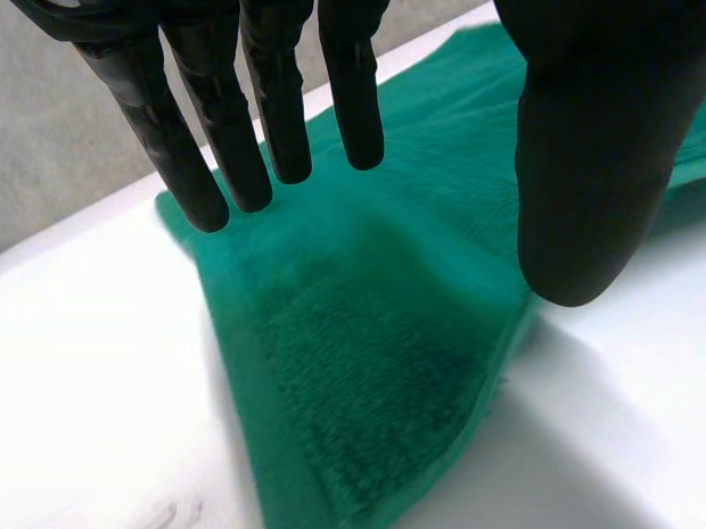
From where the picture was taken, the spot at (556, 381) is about 4.7 inches away.
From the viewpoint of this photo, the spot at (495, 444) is 4.4 inches away.
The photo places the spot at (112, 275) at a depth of 12.5 inches.
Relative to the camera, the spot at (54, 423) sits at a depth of 7.6 inches.
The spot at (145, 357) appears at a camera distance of 8.2 inches.
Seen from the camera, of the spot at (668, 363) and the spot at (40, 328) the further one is the spot at (40, 328).
